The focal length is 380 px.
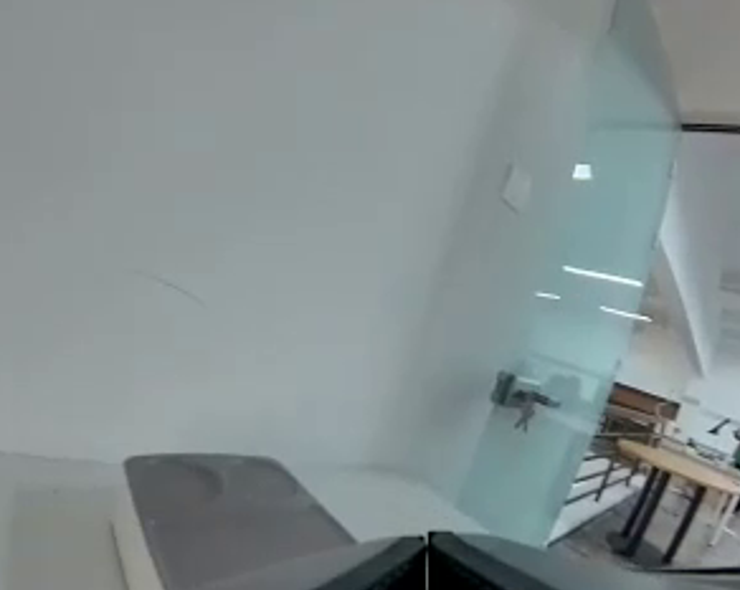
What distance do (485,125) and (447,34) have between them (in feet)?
0.629

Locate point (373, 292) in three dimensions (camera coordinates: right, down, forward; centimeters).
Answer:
(0.6, -0.5, 65.9)

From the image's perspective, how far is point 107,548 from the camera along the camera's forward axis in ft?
0.998

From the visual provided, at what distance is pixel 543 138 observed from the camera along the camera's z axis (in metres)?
0.837

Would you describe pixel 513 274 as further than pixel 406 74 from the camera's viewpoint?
Yes

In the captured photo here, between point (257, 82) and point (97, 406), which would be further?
point (257, 82)

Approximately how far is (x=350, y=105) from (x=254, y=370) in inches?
16.72

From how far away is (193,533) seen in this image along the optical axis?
0.909 ft

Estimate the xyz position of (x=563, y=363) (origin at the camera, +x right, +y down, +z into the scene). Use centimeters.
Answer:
(58.5, 19.8, 104.8)

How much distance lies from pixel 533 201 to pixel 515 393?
461mm

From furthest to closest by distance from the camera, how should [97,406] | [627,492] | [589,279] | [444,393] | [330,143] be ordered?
[627,492] → [589,279] → [444,393] → [330,143] → [97,406]

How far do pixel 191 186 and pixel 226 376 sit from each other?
26.0 cm

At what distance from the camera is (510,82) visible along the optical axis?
2.473ft

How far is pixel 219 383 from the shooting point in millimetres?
527

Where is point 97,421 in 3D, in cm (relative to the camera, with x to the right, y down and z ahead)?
(-35.7, 15.1, 43.3)

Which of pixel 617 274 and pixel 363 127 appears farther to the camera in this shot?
pixel 617 274

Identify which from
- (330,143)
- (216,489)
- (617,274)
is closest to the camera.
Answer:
(216,489)

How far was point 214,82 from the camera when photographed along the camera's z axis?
455 mm

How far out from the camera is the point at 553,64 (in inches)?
32.07

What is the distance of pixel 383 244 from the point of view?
65.3 cm

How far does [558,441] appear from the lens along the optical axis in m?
1.100

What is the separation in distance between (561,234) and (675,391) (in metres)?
4.113

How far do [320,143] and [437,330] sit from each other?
41.8 centimetres
